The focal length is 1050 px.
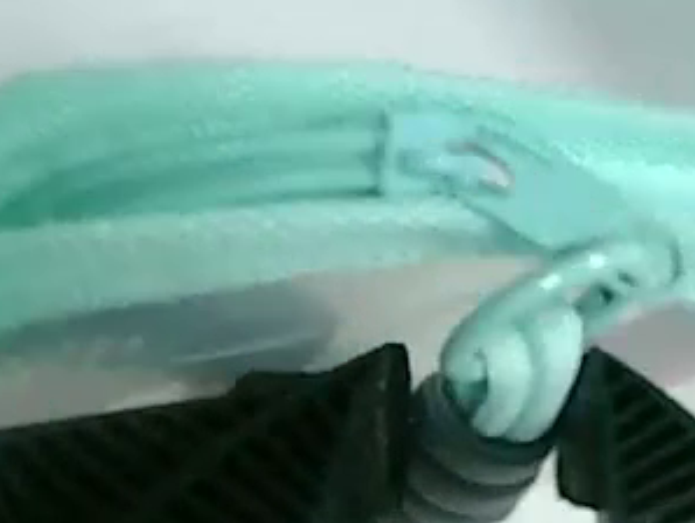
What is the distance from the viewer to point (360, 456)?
11.8 cm

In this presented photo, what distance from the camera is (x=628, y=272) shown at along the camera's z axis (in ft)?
0.388

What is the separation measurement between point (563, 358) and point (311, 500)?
3.1cm

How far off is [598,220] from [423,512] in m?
0.042

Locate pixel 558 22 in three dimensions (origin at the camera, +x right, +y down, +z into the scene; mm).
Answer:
(89, -102, 436)

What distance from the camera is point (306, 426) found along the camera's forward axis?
11.6cm

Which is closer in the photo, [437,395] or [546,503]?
[437,395]

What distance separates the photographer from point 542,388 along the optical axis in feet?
0.378

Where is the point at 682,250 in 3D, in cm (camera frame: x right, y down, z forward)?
(3.9, -0.1, 12.0)

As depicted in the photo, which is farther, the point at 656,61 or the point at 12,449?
the point at 656,61

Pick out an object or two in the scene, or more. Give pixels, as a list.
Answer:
- pouch [115, 176]
- zip slider [444, 152]

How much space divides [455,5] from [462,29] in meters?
0.012

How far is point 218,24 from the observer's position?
38.0cm

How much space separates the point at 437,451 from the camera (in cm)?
12.4

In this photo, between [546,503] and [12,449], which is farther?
[546,503]

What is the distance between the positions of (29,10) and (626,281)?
289 mm

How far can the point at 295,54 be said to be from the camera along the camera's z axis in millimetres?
383

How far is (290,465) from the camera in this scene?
11.0 cm
